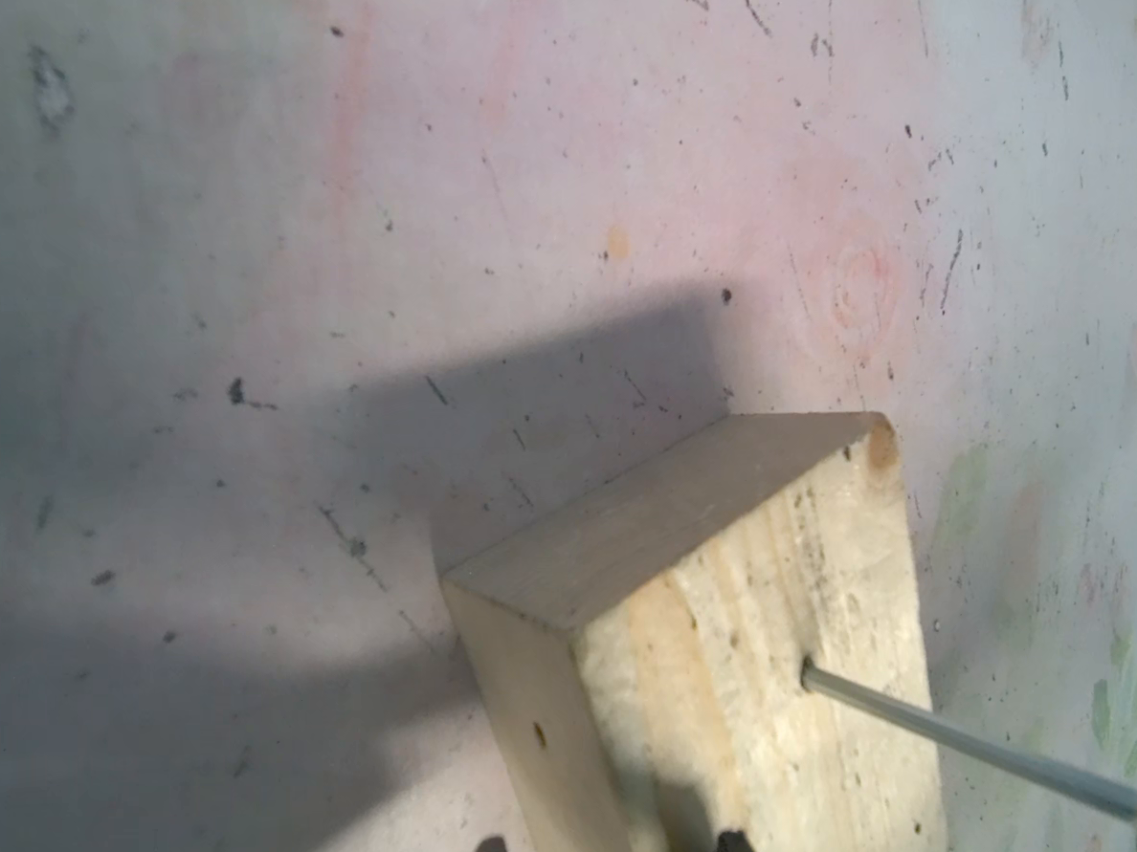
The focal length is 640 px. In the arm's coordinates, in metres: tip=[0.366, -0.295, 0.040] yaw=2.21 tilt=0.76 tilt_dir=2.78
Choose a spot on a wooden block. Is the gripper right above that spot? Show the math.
Wooden block: pixel (644, 619)
Spot straight below the gripper: (608, 847)
Gap right in the picture ≈ -0.002 m
Gap up in the picture ≈ 0.035 m
Picture right, in the arm's axes = (cos(yaw), sin(yaw)) = (cos(2.21), sin(2.21)) = (-0.597, 0.803)
Picture up, in the arm's axes = (-sin(yaw), cos(yaw)) = (-0.803, -0.597)
Move = gap right × picture right + gap up × picture up = -0.002 × (-0.597, 0.803) + 0.035 × (-0.803, -0.597) = (-0.027, -0.023) m
Goal = tip + move = (0.366, -0.295) + (-0.027, -0.023) = (0.339, -0.318) m
Distance to move = √((-0.027)² + (-0.023)²) = 0.035 m
Lined up (within 0.02 m)? 0.035 ≥ 0.02, so no
